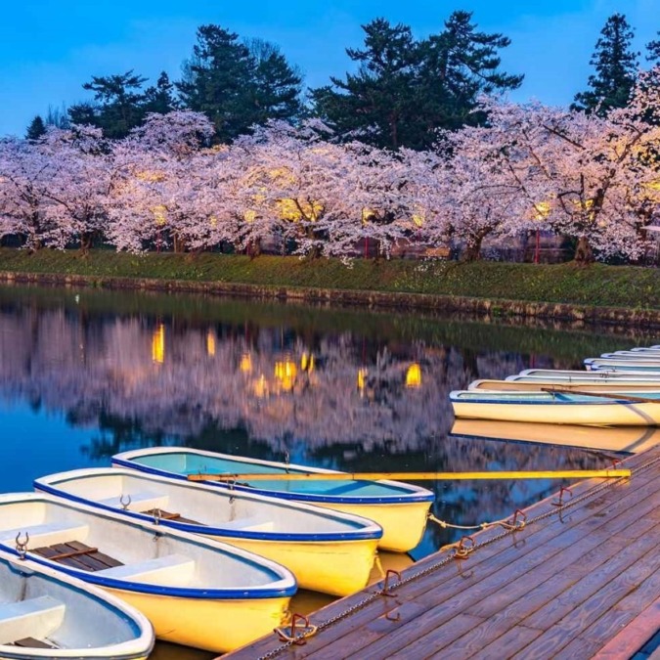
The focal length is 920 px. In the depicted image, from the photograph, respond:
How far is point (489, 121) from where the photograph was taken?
4291 cm

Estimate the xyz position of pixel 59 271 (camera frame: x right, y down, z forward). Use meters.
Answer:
(-15.88, -3.44, 53.91)

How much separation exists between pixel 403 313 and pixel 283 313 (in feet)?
15.7

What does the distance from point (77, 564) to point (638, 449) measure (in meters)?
9.63

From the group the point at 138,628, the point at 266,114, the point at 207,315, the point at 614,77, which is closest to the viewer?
the point at 138,628

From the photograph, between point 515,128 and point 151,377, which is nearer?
point 151,377

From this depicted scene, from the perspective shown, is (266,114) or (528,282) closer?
(528,282)

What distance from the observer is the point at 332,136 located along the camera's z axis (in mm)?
48500

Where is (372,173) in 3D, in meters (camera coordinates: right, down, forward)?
(1.96, -7.28, 42.75)

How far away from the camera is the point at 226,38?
6850 centimetres

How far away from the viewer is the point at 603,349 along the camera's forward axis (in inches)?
1023

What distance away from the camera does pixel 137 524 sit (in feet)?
25.3

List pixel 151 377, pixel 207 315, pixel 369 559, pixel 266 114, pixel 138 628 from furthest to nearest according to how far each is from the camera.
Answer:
pixel 266 114 > pixel 207 315 > pixel 151 377 > pixel 369 559 > pixel 138 628

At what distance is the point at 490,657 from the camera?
5598 millimetres

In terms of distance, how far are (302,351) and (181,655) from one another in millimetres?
18792

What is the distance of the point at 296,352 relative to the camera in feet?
83.6

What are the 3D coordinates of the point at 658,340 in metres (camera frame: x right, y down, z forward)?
(10.04, 0.33, 28.08)

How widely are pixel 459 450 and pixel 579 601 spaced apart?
7.94 meters

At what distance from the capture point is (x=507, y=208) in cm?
3703

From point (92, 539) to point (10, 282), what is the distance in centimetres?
4822

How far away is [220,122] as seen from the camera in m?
55.2

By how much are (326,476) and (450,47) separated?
48575 millimetres

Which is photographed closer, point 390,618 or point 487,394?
point 390,618
